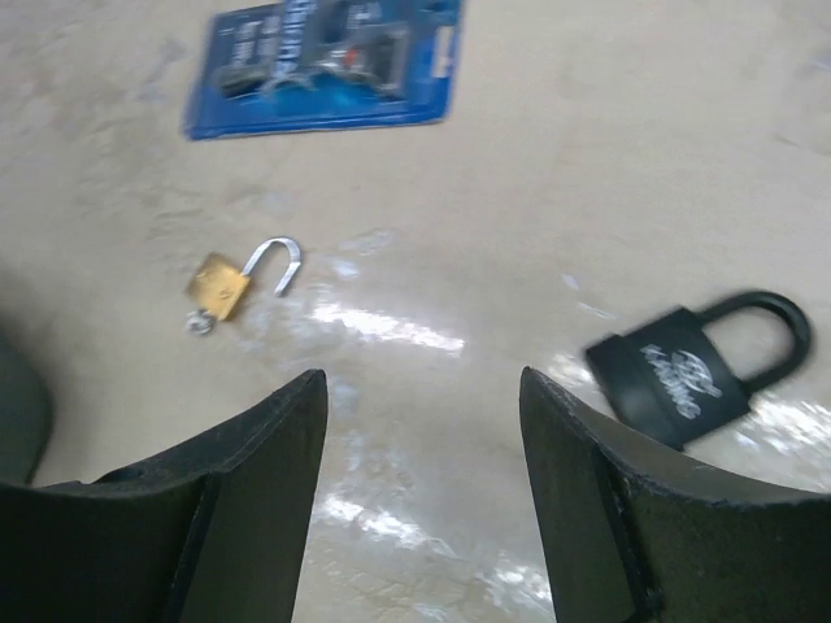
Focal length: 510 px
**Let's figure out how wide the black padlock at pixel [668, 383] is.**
2.0 inches

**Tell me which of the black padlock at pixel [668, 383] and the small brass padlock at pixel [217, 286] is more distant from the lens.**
the small brass padlock

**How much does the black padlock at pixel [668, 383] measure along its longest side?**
3.5 inches

